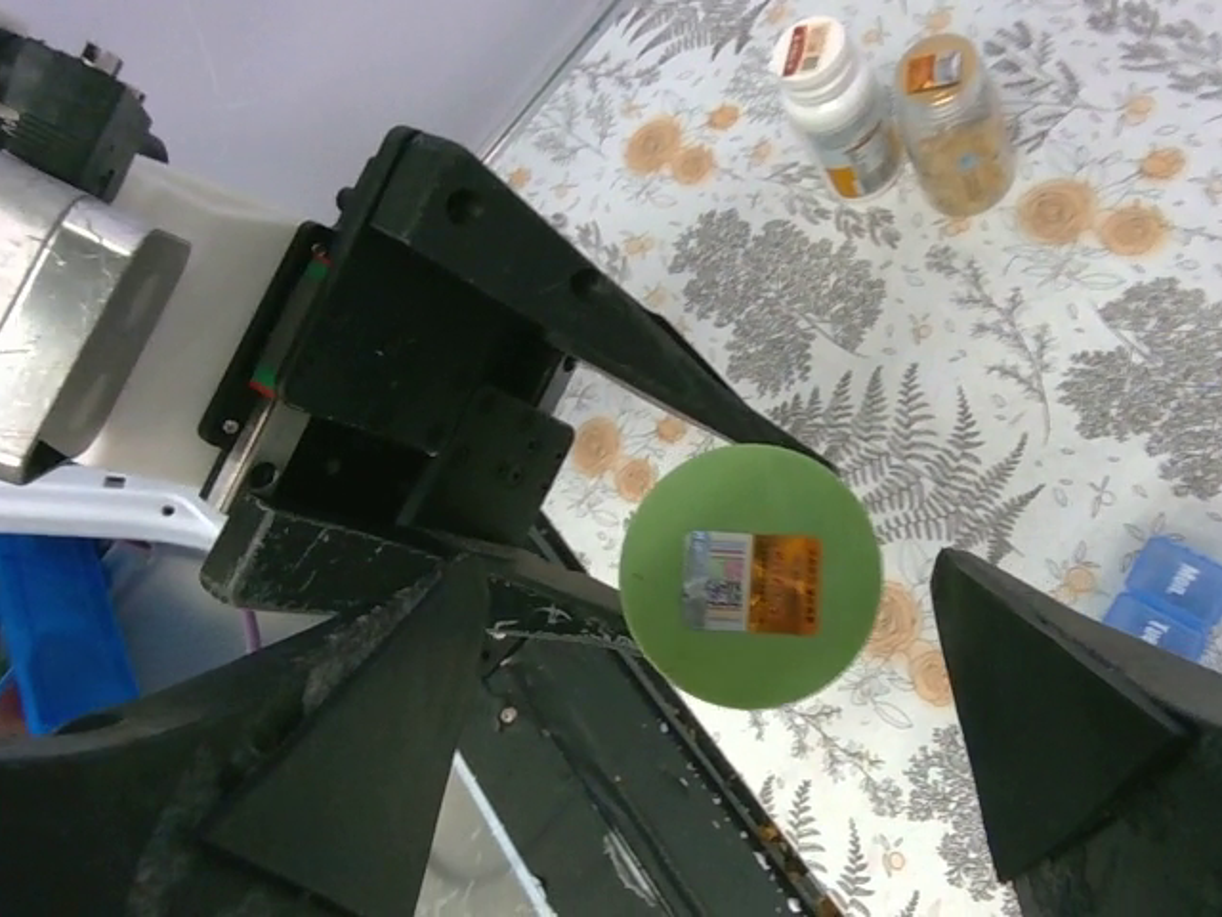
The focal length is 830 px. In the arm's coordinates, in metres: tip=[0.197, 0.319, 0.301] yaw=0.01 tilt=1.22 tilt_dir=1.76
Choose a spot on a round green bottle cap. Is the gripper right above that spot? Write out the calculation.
Round green bottle cap: pixel (753, 577)
Where the gripper would land: (720, 573)
Offset right in the picture ≈ 0.006 m
Offset up in the picture ≈ -0.001 m
Picture right, in the arm's axes = (cos(yaw), sin(yaw)) = (cos(0.01), sin(0.01)) = (1.000, 0.010)
Picture up, in the arm's axes = (-sin(yaw), cos(yaw)) = (-0.010, 1.000)
Move = offset right · picture right + offset up · picture up = 0.006 · (1.000, 0.010) + (-0.001) · (-0.010, 1.000) = (0.006, -0.001) m
Target = tip + move = (0.197, 0.319) + (0.006, -0.001) = (0.203, 0.318) m
Distance to move = √(0.006² + (-0.001)²) = 0.006 m
Lined up (within 0.02 m)? 0.006 < 0.02, so yes
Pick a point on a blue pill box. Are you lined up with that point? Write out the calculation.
Blue pill box: pixel (1179, 581)
Where the gripper would land: (720, 573)
Offset right in the picture ≈ 0.091 m
Offset up in the picture ≈ 0.031 m
Picture right, in the arm's axes = (cos(yaw), sin(yaw)) = (cos(0.01), sin(0.01)) = (1.000, 0.010)
Picture up, in the arm's axes = (-sin(yaw), cos(yaw)) = (-0.010, 1.000)
Move = offset right · picture right + offset up · picture up = 0.091 · (1.000, 0.010) + 0.031 · (-0.010, 1.000) = (0.091, 0.032) m
Target = tip + move = (0.197, 0.319) + (0.091, 0.032) = (0.288, 0.351) m
Distance to move = √(0.091² + 0.032²) = 0.096 m
Lined up (within 0.02 m)? 0.096 ≥ 0.02, so no
